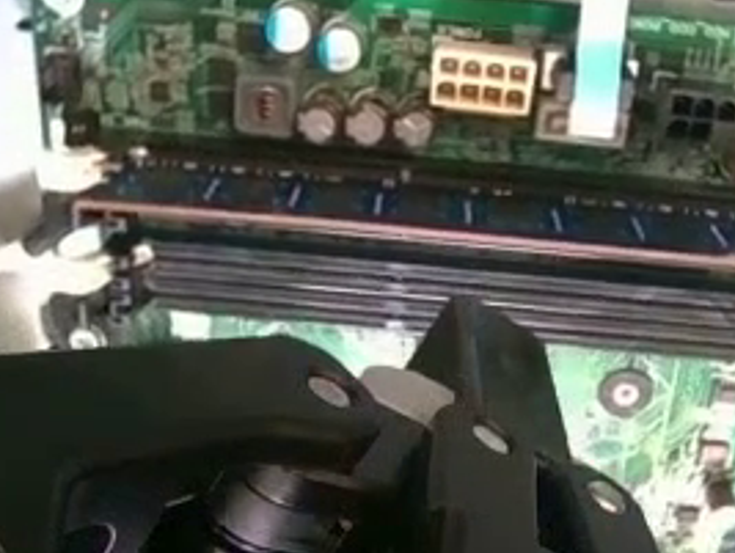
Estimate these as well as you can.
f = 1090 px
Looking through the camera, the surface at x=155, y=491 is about 9.4 cm away.
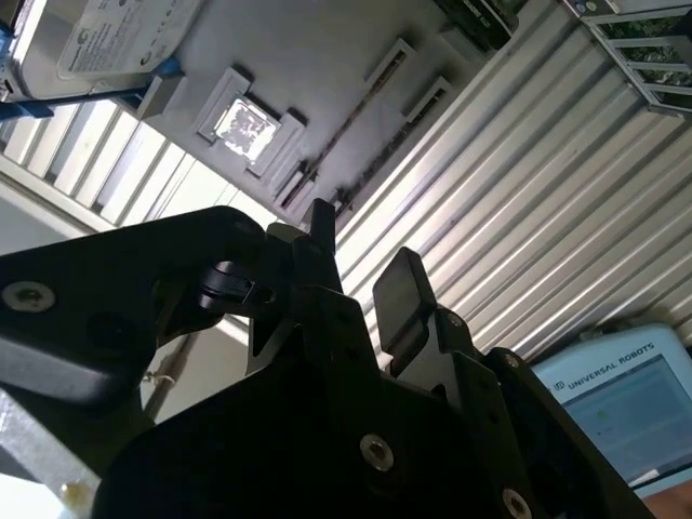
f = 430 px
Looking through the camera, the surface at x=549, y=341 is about 40.9 cm away.
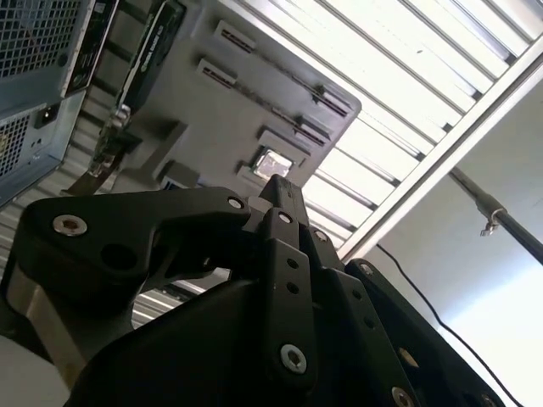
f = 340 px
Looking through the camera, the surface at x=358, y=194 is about 40.1 cm away.
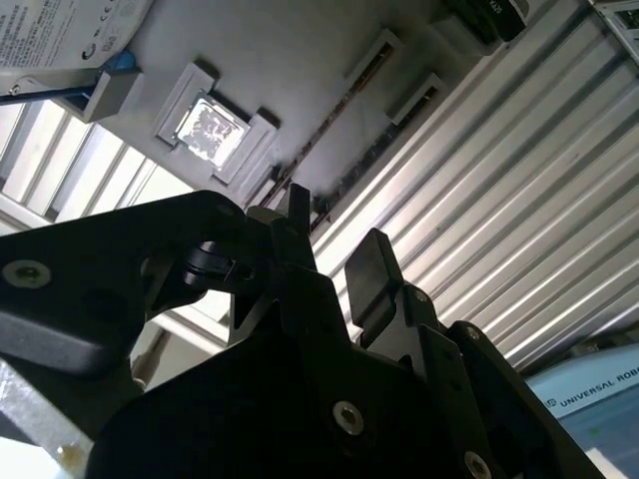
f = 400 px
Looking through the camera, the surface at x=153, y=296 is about 8.7 cm away.
